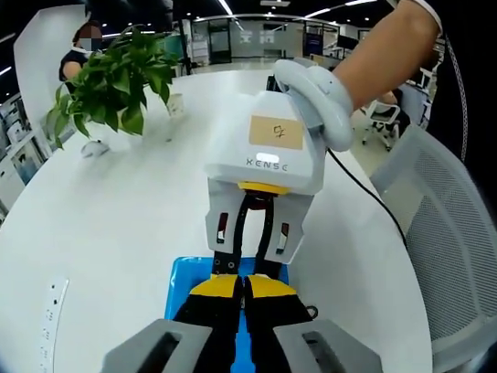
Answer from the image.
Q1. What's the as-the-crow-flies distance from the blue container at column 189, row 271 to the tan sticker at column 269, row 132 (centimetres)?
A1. ~18.6 centimetres.

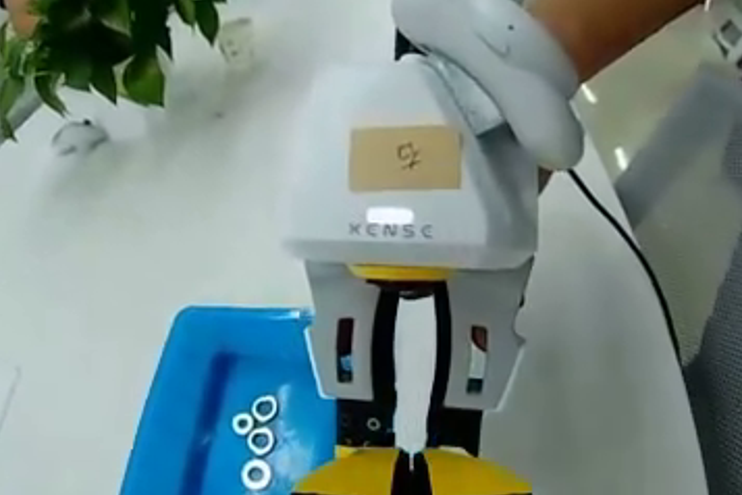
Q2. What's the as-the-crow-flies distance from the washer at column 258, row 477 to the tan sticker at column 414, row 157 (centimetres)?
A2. ~23.2 centimetres.

